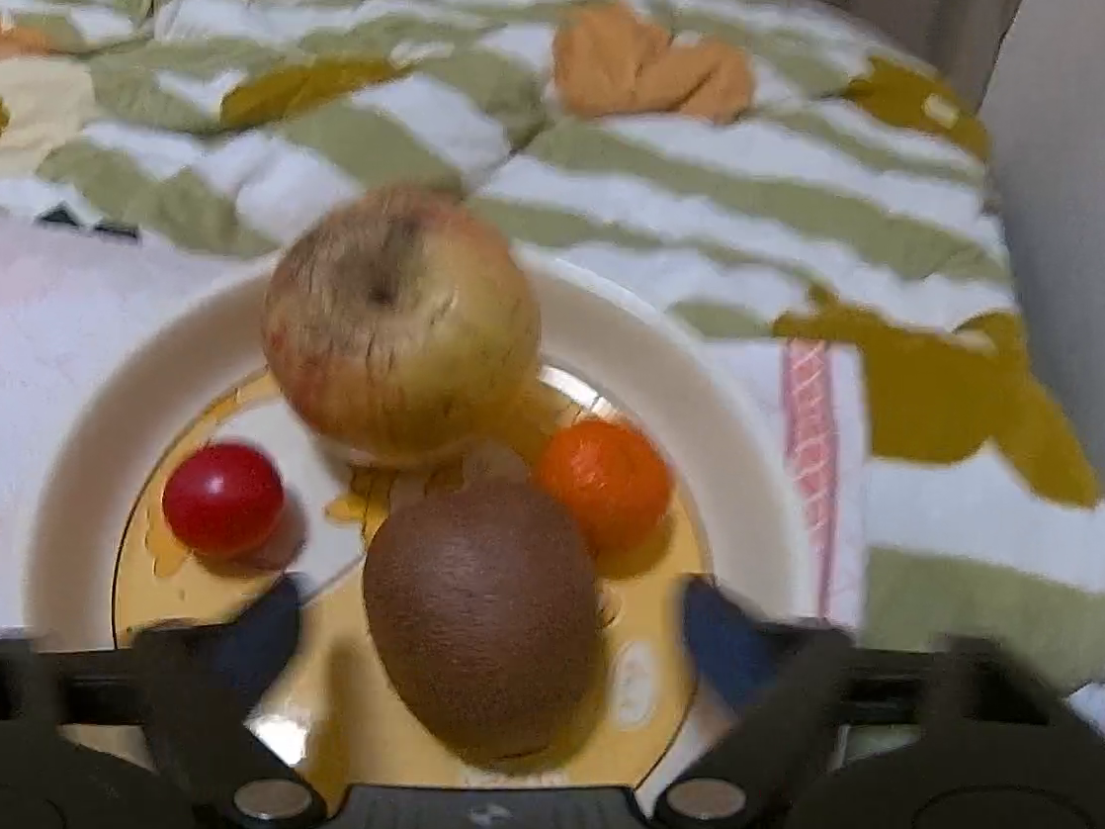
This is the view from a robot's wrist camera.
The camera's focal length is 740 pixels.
Q1. If the image is cropped to the columns between its left edge and the small red fruit at (226, 492)'s center, is the brown fruit at (478, 586)'s center inside the crop?
A1. No

Q2. Which appears later when sweeping across the photo from right to left, the brown fruit at (478, 586) or the small red fruit at (226, 492)?
A2. The small red fruit

